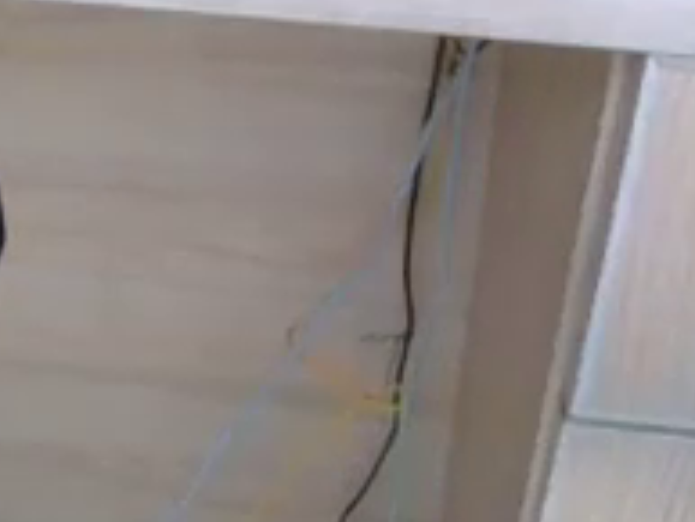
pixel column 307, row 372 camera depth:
987 millimeters
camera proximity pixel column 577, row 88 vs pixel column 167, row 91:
Pixel column 577, row 88
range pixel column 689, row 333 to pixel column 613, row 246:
42 millimeters
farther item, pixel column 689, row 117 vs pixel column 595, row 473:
Pixel column 595, row 473
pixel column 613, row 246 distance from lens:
340 millimeters
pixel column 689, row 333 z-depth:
358 millimeters
